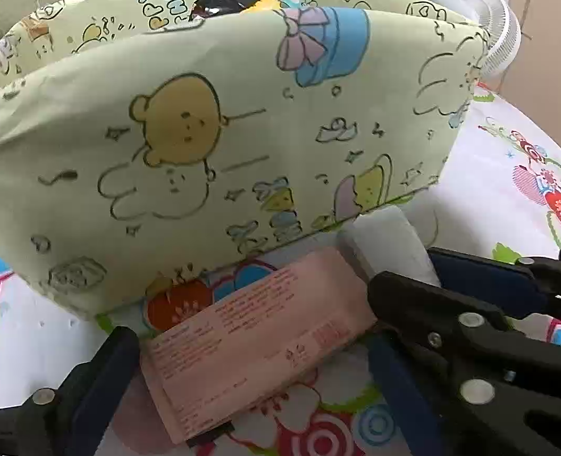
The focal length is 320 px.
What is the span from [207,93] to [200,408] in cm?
9.4

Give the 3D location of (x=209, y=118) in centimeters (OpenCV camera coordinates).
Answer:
(-1.6, -2.5, 6.9)

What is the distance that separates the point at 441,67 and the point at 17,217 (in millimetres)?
136

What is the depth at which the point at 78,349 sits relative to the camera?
10.6 cm

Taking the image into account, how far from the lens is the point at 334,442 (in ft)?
0.308

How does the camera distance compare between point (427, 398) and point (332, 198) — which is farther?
point (332, 198)

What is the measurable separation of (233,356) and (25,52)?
168mm

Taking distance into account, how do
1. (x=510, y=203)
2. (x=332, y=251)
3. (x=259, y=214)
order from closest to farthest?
(x=259, y=214), (x=332, y=251), (x=510, y=203)

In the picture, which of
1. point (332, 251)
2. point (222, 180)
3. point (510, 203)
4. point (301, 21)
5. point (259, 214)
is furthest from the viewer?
point (510, 203)

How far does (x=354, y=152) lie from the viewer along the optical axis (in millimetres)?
108

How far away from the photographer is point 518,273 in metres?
0.089

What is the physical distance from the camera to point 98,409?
67 millimetres

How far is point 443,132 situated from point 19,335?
0.216 m

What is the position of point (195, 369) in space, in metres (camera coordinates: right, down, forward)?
(-0.029, 0.049, 0.101)

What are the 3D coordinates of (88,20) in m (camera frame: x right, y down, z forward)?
(-0.108, -0.124, 0.134)

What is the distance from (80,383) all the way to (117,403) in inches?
0.66

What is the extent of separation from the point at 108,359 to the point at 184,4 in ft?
0.642

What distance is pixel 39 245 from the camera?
0.218ft

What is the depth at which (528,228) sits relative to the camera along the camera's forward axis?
163mm

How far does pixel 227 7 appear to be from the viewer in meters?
0.105

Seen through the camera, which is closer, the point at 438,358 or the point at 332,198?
the point at 438,358

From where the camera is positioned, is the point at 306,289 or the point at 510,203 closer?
the point at 306,289

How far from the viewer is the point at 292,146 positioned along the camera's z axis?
0.091 m
